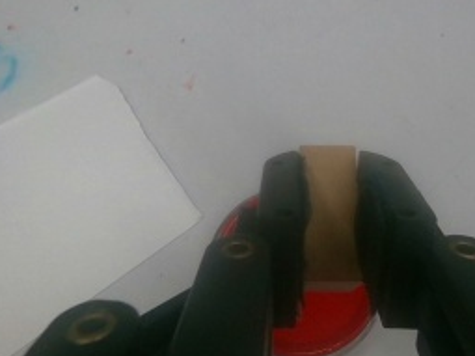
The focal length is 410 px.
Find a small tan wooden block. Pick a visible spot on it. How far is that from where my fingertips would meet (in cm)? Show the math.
Where the fingertips would meet: pixel (327, 198), depth ≈ 11.2 cm
Small tan wooden block: pixel (330, 161), depth ≈ 10.9 cm
Forward = object depth - fingertip depth = 10.9 - 11.2 = -0.3 cm
Right of the fingertips ≈ 0.1 cm
Down from the fingertips ≈ -1.0 cm
Total distance = √(forward² + right² + down²) = √((-0.3)² + 0.1² + (-1.0)²) = 1.0 cm
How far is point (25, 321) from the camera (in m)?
0.170
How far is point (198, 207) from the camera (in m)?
0.201
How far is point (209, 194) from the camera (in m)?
0.205
